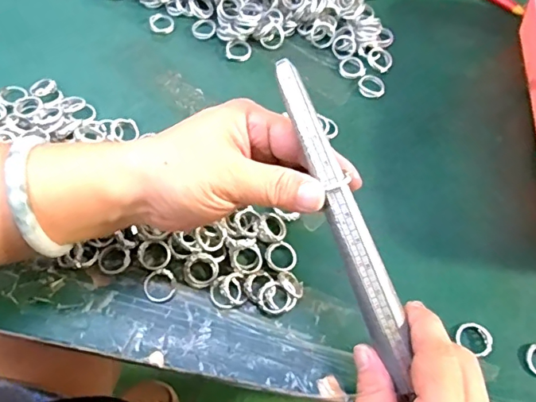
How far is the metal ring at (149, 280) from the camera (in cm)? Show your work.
Endpoints: (160, 268), (160, 303)
True span ≈ 2.3 cm
Span in pixels = 303 - 268 = 35 px
Focal length ≈ 480 px
Depth = focal length · true span / span in pixels = 480 · 2.3 / 35 = 31.5 cm
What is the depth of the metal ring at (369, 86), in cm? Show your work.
Endpoints: (357, 86), (384, 86)
True span ≈ 2.4 cm
Span in pixels = 384 - 357 = 27 px
Depth = focal length · true span / span in pixels = 480 · 2.4 / 27 = 42.7 cm
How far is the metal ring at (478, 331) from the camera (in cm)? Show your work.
Endpoints: (458, 327), (492, 350)
True span ≈ 2.8 cm
Span in pixels = √((492 - 458)² + (350 - 327)²) = 41 px
Depth = focal length · true span / span in pixels = 480 · 2.8 / 41 = 32.8 cm
